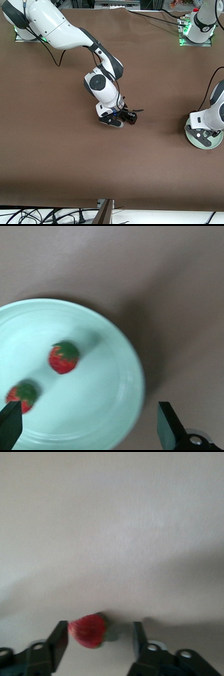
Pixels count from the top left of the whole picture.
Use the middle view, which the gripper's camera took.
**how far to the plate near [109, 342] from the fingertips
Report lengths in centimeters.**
8.4 centimeters

